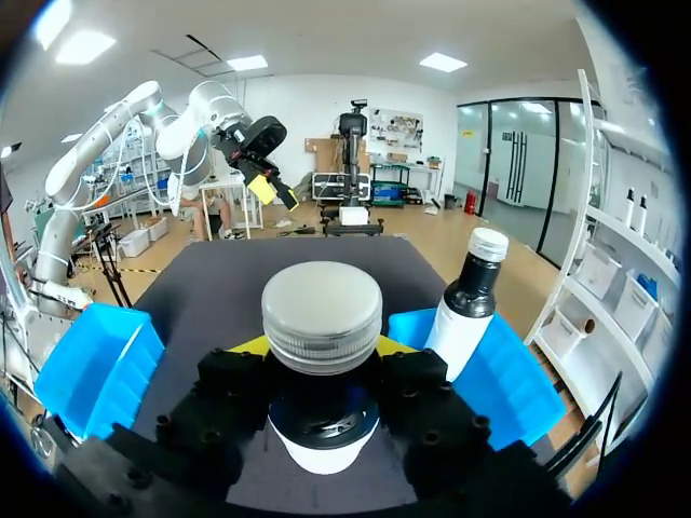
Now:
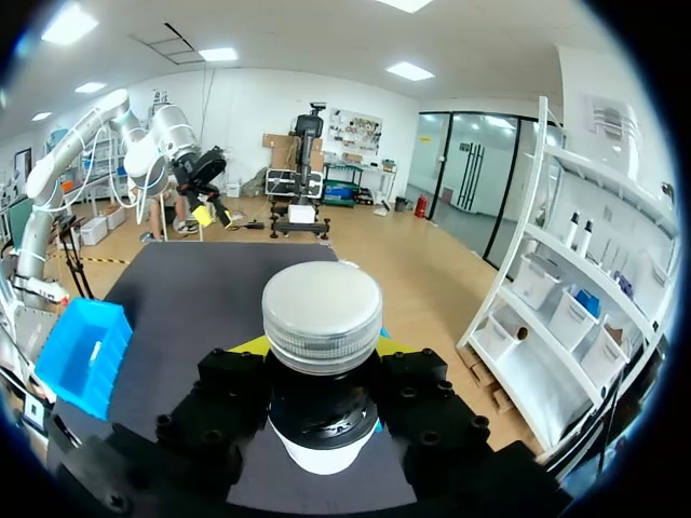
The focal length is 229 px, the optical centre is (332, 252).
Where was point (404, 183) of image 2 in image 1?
[451, 180]
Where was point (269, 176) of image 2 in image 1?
[315, 180]
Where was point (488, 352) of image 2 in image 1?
[554, 349]
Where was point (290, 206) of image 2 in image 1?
[341, 208]
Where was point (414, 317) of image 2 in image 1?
hidden
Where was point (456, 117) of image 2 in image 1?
[494, 106]
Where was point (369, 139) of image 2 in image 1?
[412, 137]
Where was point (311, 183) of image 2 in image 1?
[360, 185]
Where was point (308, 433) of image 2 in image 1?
on the gripper
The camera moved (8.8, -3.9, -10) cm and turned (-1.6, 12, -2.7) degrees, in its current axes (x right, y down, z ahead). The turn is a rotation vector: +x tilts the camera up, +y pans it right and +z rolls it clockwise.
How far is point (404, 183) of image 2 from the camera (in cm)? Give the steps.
Same point in image 1: (451, 180)
Lens distortion: too large to triangulate
Depth by eye ≈ 490.3 cm
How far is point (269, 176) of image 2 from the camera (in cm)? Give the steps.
Same point in image 1: (315, 180)
Lens distortion: small
With the camera's turn undone = (315, 180) rotated by (1.6, -12, 2.7) degrees = (269, 168)
Parallax in y = 168 − 176 = -8 px, too small to triangulate
Depth by eye ≈ 350.6 cm
